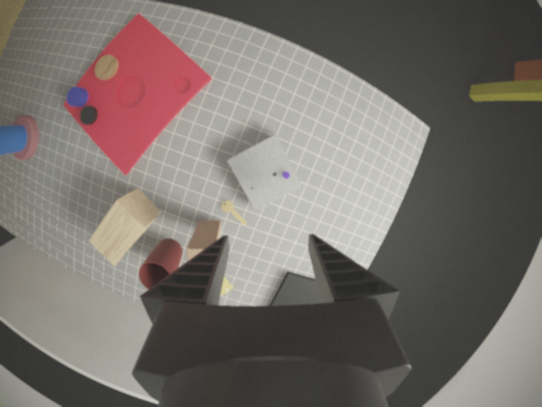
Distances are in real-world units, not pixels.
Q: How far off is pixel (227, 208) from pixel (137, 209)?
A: 14.2 centimetres.
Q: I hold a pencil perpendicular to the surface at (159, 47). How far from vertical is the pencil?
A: 0°.
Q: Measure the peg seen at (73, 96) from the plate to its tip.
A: 2.3 centimetres.
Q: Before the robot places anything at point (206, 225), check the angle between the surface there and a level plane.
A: 90°.
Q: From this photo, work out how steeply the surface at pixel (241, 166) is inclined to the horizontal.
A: 0°.
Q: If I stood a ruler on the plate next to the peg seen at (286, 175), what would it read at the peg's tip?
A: 0.6 centimetres.
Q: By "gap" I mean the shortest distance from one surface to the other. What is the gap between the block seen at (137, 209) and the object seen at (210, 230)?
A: 6.7 centimetres.
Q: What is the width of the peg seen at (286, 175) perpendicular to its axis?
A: 1.0 centimetres.
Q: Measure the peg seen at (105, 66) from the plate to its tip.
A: 0.9 centimetres.
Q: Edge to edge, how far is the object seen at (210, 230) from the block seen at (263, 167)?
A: 6.0 centimetres.
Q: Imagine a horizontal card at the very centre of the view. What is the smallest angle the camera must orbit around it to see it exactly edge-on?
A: 73°.
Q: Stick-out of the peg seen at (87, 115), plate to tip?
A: 1.1 centimetres.
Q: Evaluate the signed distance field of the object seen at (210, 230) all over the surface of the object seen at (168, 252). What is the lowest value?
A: 4.4 centimetres.
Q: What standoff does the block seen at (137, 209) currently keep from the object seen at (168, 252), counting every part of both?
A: 3.0 centimetres.
